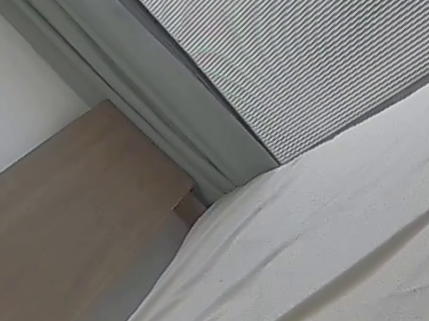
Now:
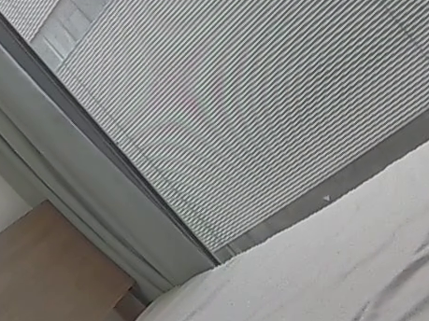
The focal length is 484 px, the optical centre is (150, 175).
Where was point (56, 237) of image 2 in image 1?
[117, 136]
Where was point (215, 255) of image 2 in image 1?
[279, 156]
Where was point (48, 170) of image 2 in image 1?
[109, 67]
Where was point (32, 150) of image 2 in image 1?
[92, 48]
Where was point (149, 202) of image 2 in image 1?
[213, 100]
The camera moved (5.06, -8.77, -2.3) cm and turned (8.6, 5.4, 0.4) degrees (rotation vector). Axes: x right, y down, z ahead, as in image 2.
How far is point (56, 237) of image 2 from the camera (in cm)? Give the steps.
Same point in image 1: (117, 136)
Lens distortion: small
Without the rotation = (117, 136) rotated by (-8.6, -5.4, -0.4) degrees = (71, 209)
Shift in y = 209 - 237 = -28 px
Pixels from centre = 209 - 175 = 34 px
Depth = (focal length * move down - pixels from centre * move ahead) / shift = (484 * (-8.77) - 34 * (-2.3)) / (-28) = (-4244.68 - (-78.2)) / (-28) = -4166.48 / (-28) = 148.8 cm
